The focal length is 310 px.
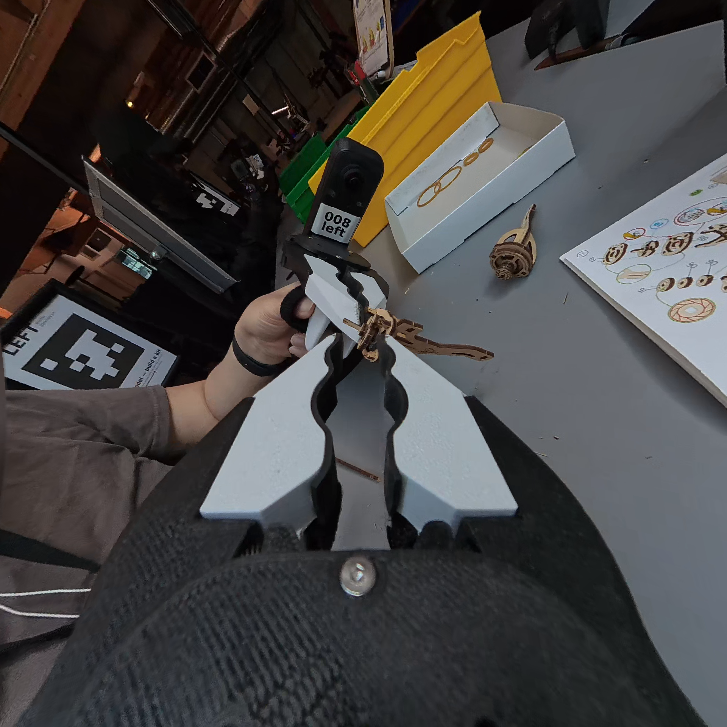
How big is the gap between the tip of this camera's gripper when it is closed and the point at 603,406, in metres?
0.130

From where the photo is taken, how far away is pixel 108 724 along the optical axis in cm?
3.7

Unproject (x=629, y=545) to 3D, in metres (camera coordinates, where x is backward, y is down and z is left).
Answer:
(-0.125, 0.075, -0.109)

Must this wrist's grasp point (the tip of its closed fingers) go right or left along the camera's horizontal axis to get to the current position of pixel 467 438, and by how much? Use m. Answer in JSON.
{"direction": "right", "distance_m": 0.029}

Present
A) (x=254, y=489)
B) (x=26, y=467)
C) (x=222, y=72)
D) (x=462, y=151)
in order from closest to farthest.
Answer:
(x=254, y=489) → (x=26, y=467) → (x=462, y=151) → (x=222, y=72)

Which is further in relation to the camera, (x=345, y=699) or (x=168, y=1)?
(x=168, y=1)

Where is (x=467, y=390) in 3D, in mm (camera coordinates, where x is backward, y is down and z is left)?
(-219, 19, -74)

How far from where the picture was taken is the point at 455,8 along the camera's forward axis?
2.605 meters

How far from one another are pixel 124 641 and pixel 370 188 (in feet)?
0.951

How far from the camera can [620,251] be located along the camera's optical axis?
19.0 centimetres

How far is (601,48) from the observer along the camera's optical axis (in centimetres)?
33.2

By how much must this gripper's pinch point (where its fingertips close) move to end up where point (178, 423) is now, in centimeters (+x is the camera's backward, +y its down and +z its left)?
(-27.1, 9.7, 25.6)

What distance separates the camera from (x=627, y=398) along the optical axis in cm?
15.2

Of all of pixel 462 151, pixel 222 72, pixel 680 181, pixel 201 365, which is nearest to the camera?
pixel 680 181

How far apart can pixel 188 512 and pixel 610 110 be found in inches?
16.32

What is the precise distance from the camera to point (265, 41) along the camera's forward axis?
4.478 meters

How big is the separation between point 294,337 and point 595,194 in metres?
0.266

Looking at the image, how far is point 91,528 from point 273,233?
1181 mm

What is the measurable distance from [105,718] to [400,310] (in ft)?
1.039

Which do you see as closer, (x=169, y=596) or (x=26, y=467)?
(x=169, y=596)

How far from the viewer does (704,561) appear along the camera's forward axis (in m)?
0.111

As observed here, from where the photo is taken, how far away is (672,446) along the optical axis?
5.20 inches

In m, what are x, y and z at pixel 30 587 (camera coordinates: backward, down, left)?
(-0.232, 0.170, 0.253)

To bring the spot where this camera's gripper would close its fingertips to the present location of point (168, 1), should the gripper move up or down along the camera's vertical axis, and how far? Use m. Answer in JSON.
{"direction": "up", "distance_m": 2.110}

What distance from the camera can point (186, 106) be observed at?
451.5 centimetres

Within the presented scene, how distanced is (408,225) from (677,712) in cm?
45.5
